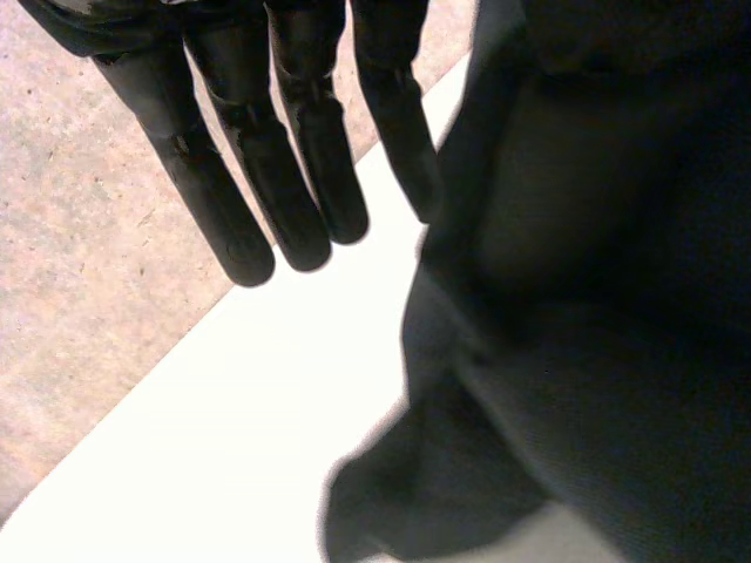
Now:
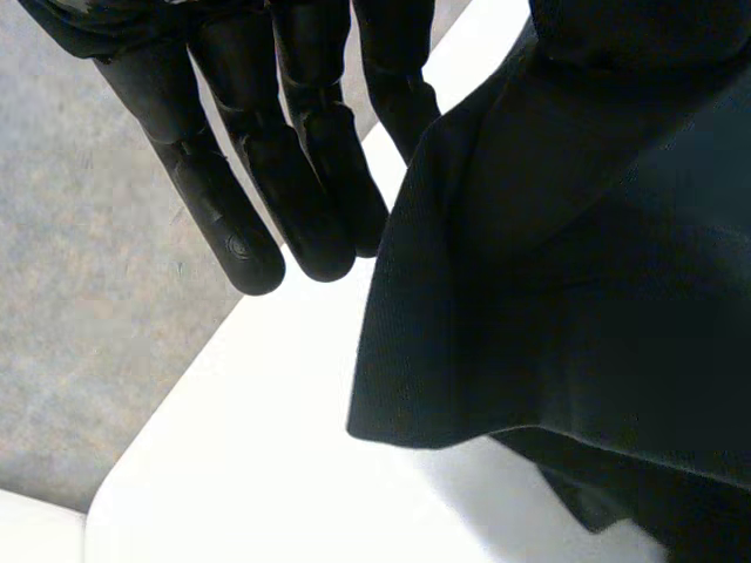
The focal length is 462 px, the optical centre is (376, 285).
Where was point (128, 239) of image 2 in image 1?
[87, 238]
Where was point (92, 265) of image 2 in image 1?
[43, 261]
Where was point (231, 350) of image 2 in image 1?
[183, 369]
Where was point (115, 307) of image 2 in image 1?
[63, 309]
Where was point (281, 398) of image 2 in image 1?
[216, 430]
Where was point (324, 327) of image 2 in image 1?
[278, 355]
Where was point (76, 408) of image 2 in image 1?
[4, 416]
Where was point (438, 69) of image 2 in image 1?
[444, 94]
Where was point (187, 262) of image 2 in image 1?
[150, 269]
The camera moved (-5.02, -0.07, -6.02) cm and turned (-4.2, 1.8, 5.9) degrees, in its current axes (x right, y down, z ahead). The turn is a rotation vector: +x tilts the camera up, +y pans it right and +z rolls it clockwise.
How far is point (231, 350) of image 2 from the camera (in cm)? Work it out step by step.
In image 1: (183, 369)
Lens distortion: small
With the camera's turn undone = (183, 369) rotated by (4.2, -1.8, -5.9) degrees = (176, 355)
Parallax in x = 176 - 231 = -55 px
Pixels from centre = 176 - 376 = -200 px
Depth = (focal length * move right - pixels from centre * move ahead) / parallax = (462 * (-5.02) - (-200) * (-6.02)) / (-55) = (-2319.24 - 1204) / (-55) = -3523.24 / (-55) = 64.1 cm
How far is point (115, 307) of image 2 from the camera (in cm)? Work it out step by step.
In image 1: (63, 309)
Lens distortion: small
With the camera's turn undone = (63, 309) rotated by (4.2, -1.8, -5.9) degrees = (45, 309)
Parallax in x = 45 - 115 = -70 px
Pixels from centre = 45 - 376 = -331 px
Depth = (focal length * move right - pixels from centre * move ahead) / parallax = (462 * (-5.02) - (-331) * (-6.02)) / (-70) = (-2319.24 - 1992.62) / (-70) = -4311.86 / (-70) = 61.6 cm
